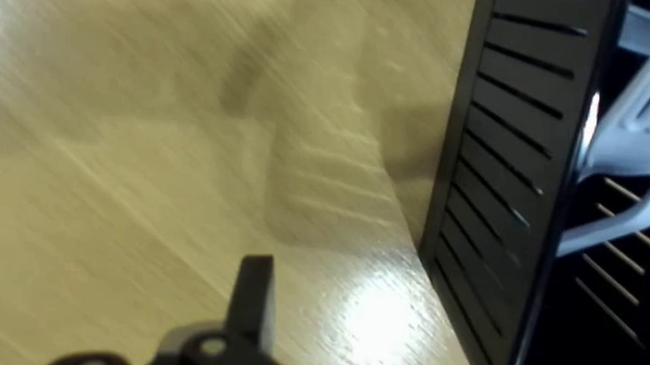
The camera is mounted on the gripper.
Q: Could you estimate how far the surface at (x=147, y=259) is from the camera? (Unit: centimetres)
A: The distance between the lens and the surface at (x=147, y=259) is 25 cm.
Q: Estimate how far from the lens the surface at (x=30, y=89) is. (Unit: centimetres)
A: From where the picture was taken, the surface at (x=30, y=89) is about 23 cm away.
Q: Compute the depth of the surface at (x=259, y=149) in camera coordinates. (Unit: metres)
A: The surface at (x=259, y=149) sits 0.24 m from the camera.
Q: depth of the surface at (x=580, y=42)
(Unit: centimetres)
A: The camera sees the surface at (x=580, y=42) at a depth of 16 cm.
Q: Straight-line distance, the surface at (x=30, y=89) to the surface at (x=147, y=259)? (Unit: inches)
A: The distance separating the surface at (x=30, y=89) and the surface at (x=147, y=259) is roughly 3 in.
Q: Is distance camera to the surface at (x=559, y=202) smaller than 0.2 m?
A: Yes.
